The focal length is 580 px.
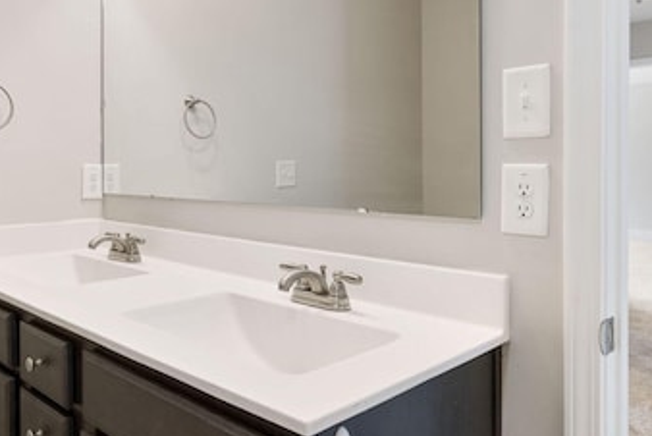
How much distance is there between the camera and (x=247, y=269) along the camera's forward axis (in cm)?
155

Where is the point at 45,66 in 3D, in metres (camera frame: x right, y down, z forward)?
(-0.95, -0.51, 1.84)

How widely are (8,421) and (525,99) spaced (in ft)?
4.34

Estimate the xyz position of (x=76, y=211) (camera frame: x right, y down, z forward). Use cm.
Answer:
(-88, -3, 199)

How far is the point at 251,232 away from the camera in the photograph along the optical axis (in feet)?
5.19

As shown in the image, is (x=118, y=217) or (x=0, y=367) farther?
(x=118, y=217)

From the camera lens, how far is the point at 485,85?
1.12 m

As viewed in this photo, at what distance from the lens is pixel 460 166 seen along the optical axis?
1175 mm

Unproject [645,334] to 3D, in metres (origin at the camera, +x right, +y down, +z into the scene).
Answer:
(2.05, 0.73, 4.12)

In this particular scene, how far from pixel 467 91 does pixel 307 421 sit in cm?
71

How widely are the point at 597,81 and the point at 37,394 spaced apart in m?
1.27

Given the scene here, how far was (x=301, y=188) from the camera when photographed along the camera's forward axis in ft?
4.86

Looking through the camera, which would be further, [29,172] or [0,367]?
[29,172]

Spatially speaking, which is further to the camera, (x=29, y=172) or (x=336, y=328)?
(x=29, y=172)

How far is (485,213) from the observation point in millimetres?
1139

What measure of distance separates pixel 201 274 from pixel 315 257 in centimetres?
39

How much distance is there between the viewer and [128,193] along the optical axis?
1.98 meters

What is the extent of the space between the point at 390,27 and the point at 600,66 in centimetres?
49

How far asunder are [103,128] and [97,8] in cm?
43

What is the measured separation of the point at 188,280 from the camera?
1.53 meters

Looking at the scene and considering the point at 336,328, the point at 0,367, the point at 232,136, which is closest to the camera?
the point at 336,328

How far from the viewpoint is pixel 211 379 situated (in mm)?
849

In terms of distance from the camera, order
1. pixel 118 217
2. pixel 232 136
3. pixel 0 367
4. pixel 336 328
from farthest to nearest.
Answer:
pixel 118 217 → pixel 232 136 → pixel 0 367 → pixel 336 328
